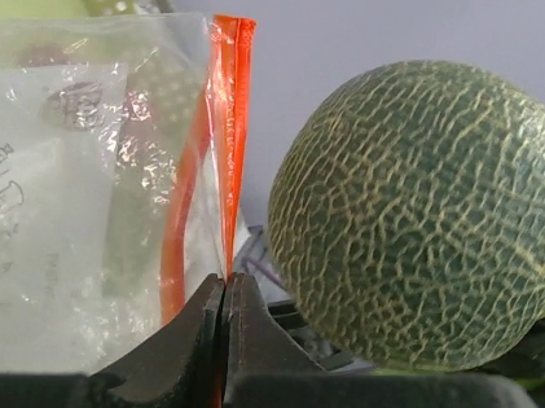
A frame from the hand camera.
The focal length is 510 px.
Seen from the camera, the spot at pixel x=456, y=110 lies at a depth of 15.6 cm.
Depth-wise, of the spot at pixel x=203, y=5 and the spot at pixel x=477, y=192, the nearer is the spot at pixel x=477, y=192.
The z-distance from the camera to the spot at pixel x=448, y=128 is 15.4 cm.
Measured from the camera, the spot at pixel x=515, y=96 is 16.3 cm away.
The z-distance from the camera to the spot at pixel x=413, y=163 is 15.3 cm.
